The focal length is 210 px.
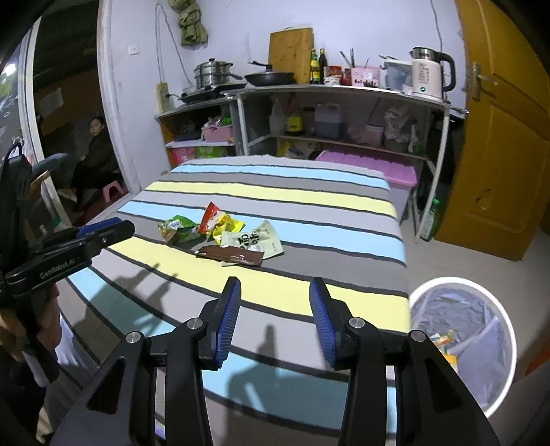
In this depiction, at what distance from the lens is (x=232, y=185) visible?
441mm

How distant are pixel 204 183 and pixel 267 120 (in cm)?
102.6

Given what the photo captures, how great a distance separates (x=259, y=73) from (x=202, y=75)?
0.414 meters

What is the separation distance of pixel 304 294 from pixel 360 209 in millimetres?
193

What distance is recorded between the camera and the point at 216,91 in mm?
1005

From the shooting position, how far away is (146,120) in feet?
3.790

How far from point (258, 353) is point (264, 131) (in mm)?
1324

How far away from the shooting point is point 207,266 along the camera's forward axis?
0.264 m

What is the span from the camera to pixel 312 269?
24.6cm

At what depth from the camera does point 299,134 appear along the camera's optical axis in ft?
4.066

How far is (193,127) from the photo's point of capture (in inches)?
50.94

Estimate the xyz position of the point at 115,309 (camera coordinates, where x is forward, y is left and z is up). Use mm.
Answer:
(205, 207, -104)

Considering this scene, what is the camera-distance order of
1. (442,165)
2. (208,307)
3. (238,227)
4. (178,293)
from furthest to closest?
(442,165)
(238,227)
(178,293)
(208,307)

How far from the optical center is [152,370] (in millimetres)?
59

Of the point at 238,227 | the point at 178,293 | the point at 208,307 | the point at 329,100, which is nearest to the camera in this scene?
the point at 208,307

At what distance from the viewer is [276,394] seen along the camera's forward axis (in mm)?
137

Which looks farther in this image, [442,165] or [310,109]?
[310,109]

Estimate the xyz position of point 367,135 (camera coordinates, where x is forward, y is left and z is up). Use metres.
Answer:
(1.020, -0.531, 0.537)

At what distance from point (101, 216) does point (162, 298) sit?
1.487 metres

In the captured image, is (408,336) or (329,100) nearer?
(408,336)

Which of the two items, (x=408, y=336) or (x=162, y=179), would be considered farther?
(x=162, y=179)

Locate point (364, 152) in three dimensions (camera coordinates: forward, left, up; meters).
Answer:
(1.124, -0.545, 0.471)

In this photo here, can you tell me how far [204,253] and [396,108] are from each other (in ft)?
3.554
